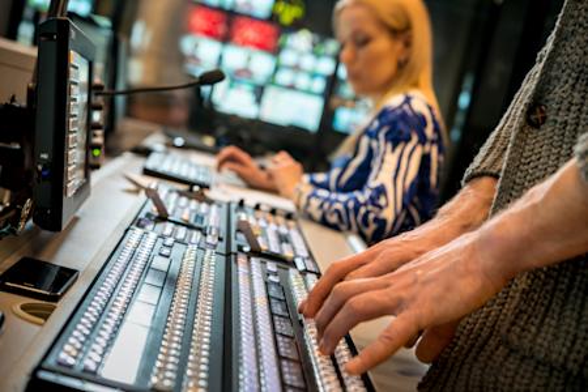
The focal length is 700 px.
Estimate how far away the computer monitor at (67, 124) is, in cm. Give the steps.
Edges: (66, 18), (58, 231)
True size across the line of sight ≈ 30.0 cm
Apparent size = √((66 − 58)² + (231 − 18)²) = 213 px
Distance = focal length × true size ÷ apparent size = 700 × 30.0 ÷ 213 = 98.6 cm
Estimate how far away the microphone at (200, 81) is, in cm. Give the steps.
Edges: (95, 95), (225, 75)
True size across the line of sight ≈ 33.5 cm
Apparent size = √((225 − 95)² + (95 − 75)²) = 132 px
Distance = focal length × true size ÷ apparent size = 700 × 33.5 ÷ 132 = 177.7 cm
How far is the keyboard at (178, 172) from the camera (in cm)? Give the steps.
Edges: (145, 160), (214, 177)
True size across the line of sight ≈ 21.9 cm
Apparent size = √((214 − 145)² + (177 − 160)²) = 71 px
Distance = focal length × true size ÷ apparent size = 700 × 21.9 ÷ 71 = 215.9 cm
